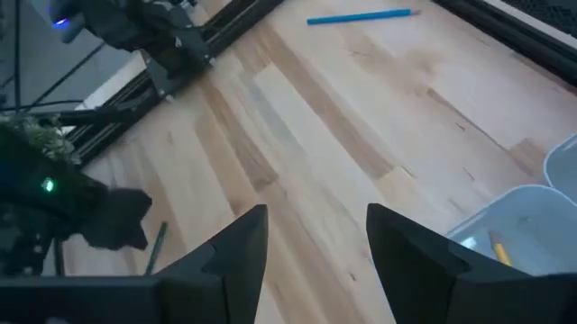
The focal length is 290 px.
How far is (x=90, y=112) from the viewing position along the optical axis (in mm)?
514

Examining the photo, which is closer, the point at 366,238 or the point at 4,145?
the point at 4,145

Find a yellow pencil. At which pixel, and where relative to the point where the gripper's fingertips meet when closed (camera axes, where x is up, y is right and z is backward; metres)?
(498, 247), offset (-0.063, 0.191, -0.170)

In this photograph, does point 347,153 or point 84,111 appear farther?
point 84,111

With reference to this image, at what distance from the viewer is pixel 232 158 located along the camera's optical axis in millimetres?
445

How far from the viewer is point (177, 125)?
0.519 m

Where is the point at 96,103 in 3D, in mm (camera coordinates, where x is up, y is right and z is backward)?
(133, -426, -643)

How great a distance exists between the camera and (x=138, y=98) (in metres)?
0.550

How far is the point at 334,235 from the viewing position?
0.345 meters

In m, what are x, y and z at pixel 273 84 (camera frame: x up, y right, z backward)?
(0.126, -0.025, -0.467)

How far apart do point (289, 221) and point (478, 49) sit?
1.044ft

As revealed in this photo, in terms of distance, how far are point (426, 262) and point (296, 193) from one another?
1.043 ft

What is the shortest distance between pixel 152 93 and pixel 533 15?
23.00 inches

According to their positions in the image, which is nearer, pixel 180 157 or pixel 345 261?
pixel 345 261

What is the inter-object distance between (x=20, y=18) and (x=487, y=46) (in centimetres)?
500.0

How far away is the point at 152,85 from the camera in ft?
1.840

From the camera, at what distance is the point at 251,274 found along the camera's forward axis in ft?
0.257

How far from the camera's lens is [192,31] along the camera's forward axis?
545mm
